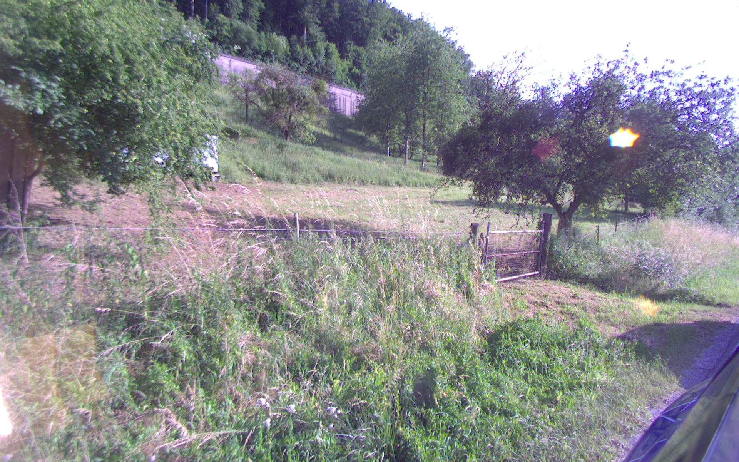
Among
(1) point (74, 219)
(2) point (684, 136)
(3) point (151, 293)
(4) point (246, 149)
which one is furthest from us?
(4) point (246, 149)

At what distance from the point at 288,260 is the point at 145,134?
8.52 feet

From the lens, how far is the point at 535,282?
912 centimetres

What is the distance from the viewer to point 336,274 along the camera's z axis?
196 inches

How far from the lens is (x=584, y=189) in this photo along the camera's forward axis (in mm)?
12622

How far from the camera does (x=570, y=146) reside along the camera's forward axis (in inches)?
567

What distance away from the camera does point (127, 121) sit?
6550mm

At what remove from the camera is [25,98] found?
492 centimetres

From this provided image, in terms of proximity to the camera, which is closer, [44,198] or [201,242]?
[201,242]

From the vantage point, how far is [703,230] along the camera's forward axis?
19988mm

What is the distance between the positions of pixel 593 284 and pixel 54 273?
434 inches

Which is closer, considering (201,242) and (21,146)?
(21,146)

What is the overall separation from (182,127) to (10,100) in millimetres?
1924

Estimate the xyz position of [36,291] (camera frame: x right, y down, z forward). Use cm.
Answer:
(-431, 82, 501)

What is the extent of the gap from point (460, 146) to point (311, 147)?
21473mm

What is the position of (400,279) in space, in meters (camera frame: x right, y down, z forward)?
(0.51, 0.72, 5.44)

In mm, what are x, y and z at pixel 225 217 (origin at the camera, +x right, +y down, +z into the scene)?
(-4659, -299, 12790)

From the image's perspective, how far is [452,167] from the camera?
15072mm

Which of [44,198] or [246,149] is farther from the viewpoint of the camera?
[246,149]

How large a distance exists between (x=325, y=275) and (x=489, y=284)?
3748 millimetres

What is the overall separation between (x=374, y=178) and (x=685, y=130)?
77.3ft

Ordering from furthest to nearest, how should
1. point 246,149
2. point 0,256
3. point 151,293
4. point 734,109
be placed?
point 246,149 > point 734,109 > point 0,256 > point 151,293

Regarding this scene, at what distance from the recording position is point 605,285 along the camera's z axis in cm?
960
